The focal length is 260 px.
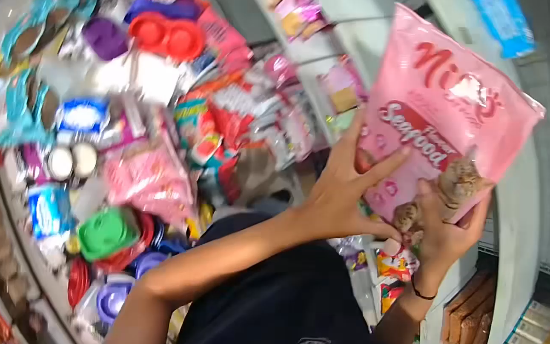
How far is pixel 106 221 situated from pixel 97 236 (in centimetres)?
5.3

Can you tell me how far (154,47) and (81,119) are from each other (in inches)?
15.00

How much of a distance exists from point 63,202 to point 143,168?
31.1 centimetres

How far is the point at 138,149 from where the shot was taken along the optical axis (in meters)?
0.80

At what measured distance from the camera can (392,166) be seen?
0.27 meters

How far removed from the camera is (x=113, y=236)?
0.63 m

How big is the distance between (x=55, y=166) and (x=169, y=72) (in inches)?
21.44

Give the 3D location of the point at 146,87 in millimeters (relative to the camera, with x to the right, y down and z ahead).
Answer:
(-447, -316, 828)

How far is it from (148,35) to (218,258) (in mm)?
834

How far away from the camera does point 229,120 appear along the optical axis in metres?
1.04

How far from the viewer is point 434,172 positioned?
25.1 centimetres

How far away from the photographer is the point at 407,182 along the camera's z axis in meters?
0.28

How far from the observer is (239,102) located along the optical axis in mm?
1055

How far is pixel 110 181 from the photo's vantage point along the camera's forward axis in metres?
0.77

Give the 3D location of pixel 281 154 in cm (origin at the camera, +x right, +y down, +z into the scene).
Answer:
(3.1, -8.6, 126.3)

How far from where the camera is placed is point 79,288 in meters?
0.72

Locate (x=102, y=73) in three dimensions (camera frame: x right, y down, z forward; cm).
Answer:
(-53.3, -33.7, 66.6)
